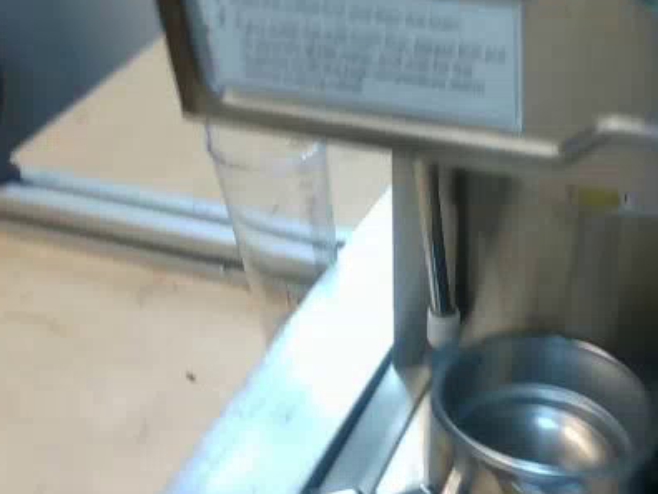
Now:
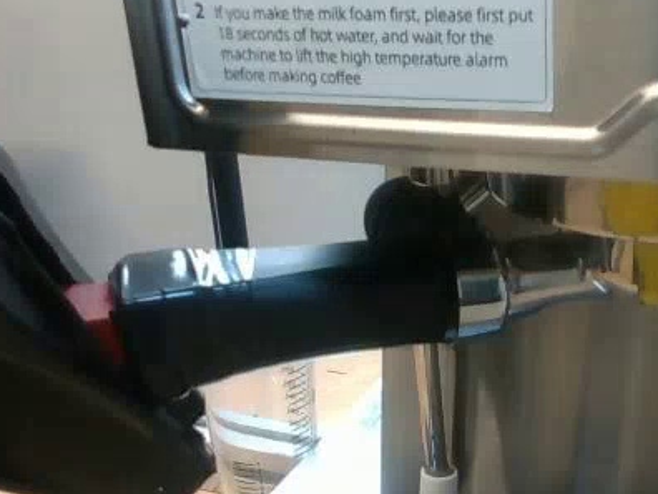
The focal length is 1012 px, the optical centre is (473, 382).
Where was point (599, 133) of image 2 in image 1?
[558, 153]
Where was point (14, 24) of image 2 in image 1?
out of view
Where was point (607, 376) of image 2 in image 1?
[592, 242]
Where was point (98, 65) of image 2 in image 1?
out of view
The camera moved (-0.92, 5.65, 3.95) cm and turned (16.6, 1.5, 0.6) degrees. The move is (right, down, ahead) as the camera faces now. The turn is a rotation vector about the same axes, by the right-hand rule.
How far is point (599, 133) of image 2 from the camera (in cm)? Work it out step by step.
Match in image 1: (558, 153)
Lens distortion: small
With the camera's turn undone = (558, 153) rotated by (-16.6, -1.5, -0.6) degrees = (529, 450)
Parallax in y = 450 - 133 = 317 px
Pixels from centre = 450 - 382 = 68 px
Depth = (focal length * move down - pixels from centre * move ahead) / parallax = (1012 * 5.65 - 68 * 3.95) / 317 = (5717.8 - 268.6) / 317 = 5449.2 / 317 = 17.2 cm
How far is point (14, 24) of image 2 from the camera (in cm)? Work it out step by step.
Match in image 1: out of view, so can't triangulate
Estimated depth: about 136.3 cm
